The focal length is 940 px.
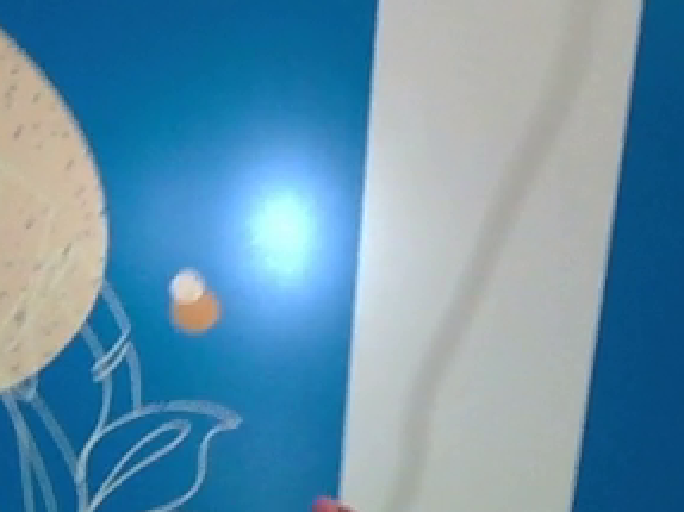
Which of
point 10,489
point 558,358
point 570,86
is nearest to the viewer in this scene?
point 570,86

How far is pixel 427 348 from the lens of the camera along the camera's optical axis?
0.489m

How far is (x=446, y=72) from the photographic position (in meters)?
0.455

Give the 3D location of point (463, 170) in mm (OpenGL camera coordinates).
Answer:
(60, 42, -466)

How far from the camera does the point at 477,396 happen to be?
1.618 feet

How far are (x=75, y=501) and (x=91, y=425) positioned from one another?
0.050m

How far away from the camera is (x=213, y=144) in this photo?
0.474m

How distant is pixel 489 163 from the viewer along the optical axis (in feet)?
1.522

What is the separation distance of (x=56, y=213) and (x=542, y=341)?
262 mm

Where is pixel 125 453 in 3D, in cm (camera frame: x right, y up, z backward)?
(-12.1, -11.1, -52.1)

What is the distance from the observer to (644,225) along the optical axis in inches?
18.25

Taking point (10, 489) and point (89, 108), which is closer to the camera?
point (89, 108)

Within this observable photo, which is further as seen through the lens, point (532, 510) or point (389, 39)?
point (532, 510)

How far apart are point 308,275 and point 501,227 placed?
0.101 metres

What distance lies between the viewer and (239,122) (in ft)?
1.543

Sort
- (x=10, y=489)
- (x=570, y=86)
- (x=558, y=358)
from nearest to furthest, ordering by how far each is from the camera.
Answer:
1. (x=570, y=86)
2. (x=558, y=358)
3. (x=10, y=489)

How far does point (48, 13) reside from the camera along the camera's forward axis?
0.466 m

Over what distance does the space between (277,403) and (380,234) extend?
109mm

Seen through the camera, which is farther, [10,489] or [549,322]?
[10,489]

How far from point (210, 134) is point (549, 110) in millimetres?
167

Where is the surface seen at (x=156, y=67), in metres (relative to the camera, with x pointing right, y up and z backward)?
(-0.093, 0.094, -0.468)

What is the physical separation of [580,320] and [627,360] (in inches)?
1.28

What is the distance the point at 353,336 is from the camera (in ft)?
1.613
